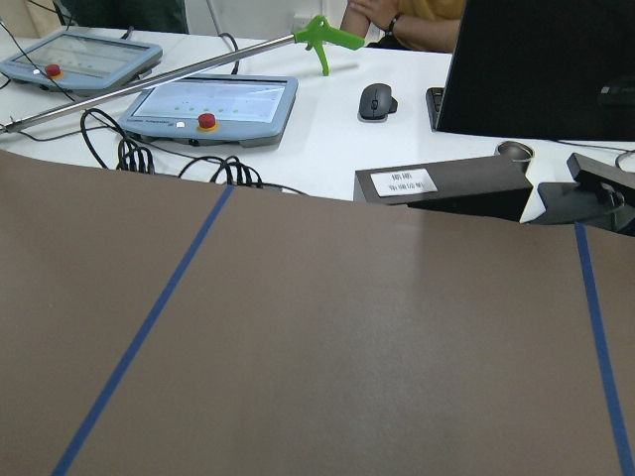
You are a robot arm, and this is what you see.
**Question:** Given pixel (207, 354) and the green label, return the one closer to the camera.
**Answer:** No green label in view, so I can't say.

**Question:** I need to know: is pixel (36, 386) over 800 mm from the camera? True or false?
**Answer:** false

